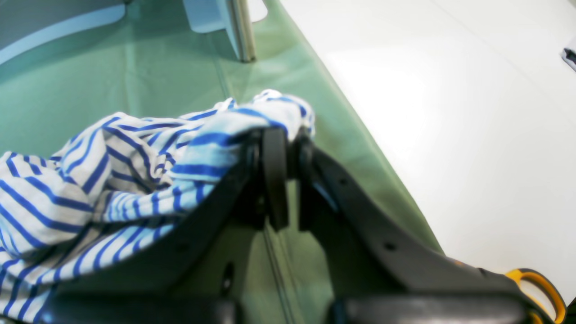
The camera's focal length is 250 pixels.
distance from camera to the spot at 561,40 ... 42.8 cm
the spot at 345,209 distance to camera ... 7.0 cm
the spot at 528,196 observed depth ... 28.3 cm
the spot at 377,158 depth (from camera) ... 29.3 cm
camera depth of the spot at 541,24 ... 45.1 cm
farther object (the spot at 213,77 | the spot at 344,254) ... The spot at 213,77
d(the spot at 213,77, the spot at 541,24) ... 60.6 cm
